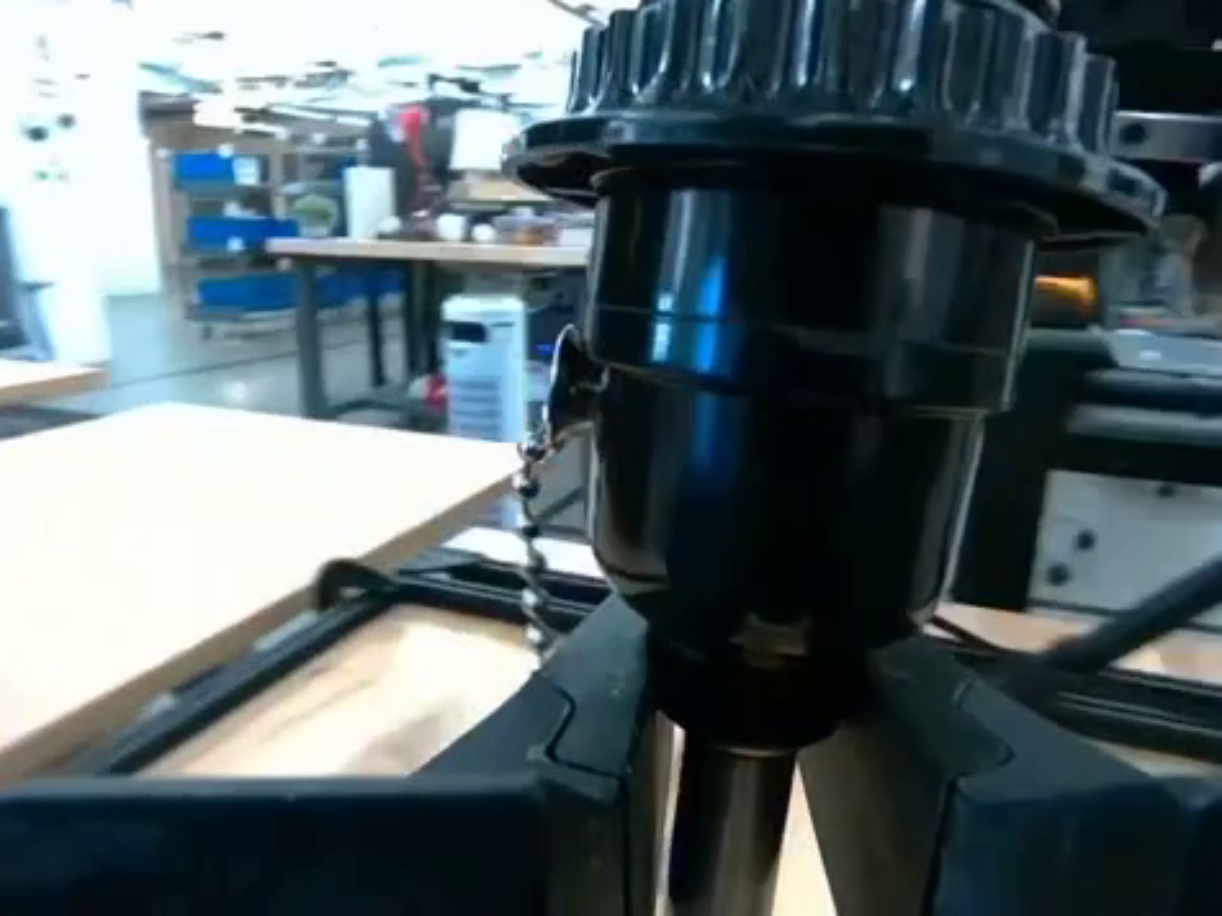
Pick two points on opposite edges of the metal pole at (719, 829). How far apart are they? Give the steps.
Real span: about 1.2 cm
Opposite edges: (674, 823), (781, 839)
Span in the image = sqrt((781 - 674)^2 + (839 - 823)^2) = 108 px
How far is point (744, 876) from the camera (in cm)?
8.8
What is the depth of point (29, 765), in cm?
50.6
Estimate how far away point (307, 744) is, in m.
0.524
